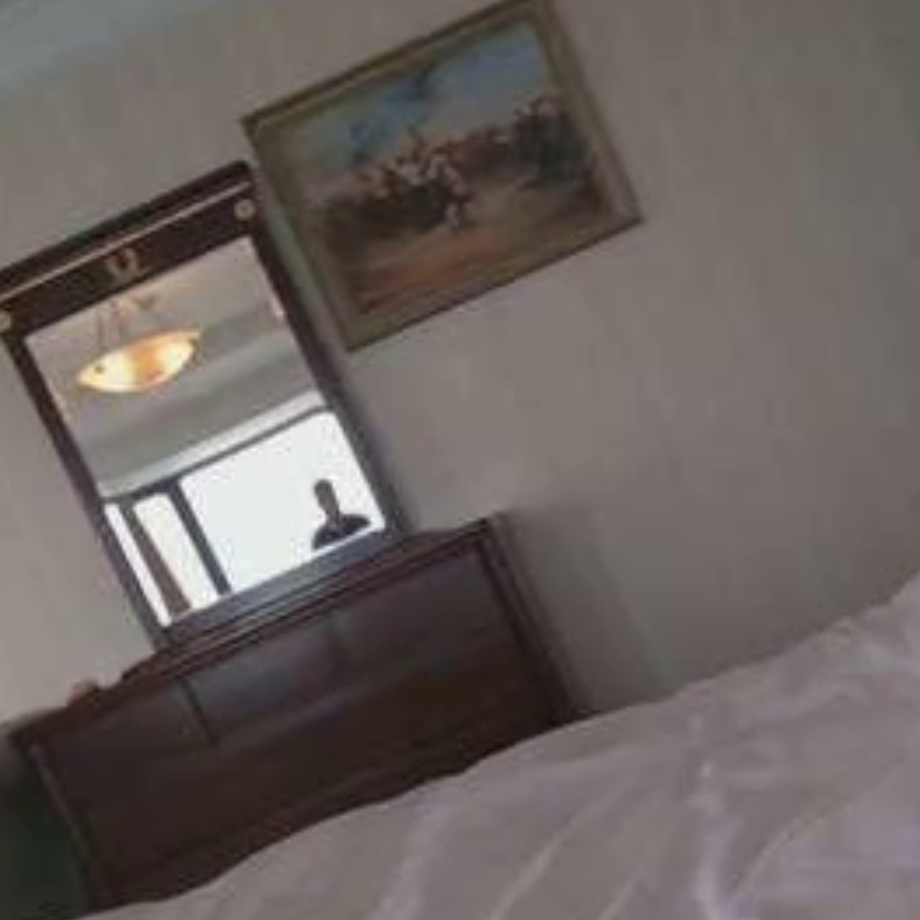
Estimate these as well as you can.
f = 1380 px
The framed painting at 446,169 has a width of 0.8 meters.
